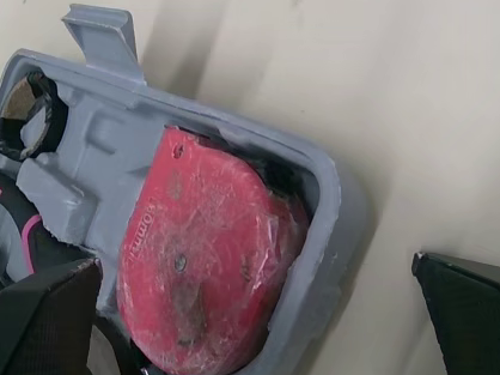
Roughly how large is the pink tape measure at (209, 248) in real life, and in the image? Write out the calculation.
Real size ≈ 5.4 cm
Endpoints: (163, 369), (246, 155)
Size in pixels = sqrt((246 - 163)^2 + (369 - 155)^2) = 230 px
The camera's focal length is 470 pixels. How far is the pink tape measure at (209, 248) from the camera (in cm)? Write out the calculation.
Distance from the camera = focal length * real size / size in pixels = 470 * 5.4 / 230 = 11.0 cm
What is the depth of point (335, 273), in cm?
9.8
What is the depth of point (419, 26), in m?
0.107
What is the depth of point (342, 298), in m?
0.108
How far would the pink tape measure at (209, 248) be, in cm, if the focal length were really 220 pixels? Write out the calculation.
Distance from the camera = focal length * real size / size in pixels = 220 * 5.4 / 230 = 5.2 cm
